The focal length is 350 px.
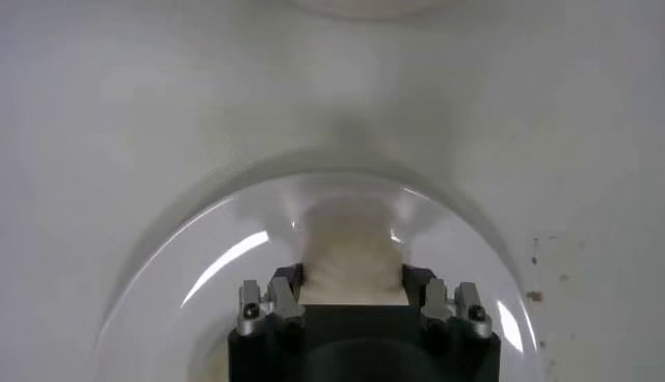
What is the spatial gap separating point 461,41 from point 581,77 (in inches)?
4.57

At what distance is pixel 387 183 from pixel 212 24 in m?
0.183

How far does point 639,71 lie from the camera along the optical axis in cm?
31.5

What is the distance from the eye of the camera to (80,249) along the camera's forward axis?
24.3 centimetres

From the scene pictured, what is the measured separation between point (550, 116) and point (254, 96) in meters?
0.254

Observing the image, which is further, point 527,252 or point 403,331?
point 527,252

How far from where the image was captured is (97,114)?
9.88 inches

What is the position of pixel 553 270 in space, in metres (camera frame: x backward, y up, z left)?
(-0.290, -0.064, -0.184)

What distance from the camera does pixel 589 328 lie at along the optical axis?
0.291 metres

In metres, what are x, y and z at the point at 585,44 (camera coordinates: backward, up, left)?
(-0.310, 0.137, -0.226)

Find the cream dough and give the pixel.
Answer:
(351, 254)

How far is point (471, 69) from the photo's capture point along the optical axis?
293mm

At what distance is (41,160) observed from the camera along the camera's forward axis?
0.800ft

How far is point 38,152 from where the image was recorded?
9.61 inches

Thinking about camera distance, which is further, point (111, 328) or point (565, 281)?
point (565, 281)

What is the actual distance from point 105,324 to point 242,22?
9.38 inches

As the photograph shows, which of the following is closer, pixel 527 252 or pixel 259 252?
pixel 259 252

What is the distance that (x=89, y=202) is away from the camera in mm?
246
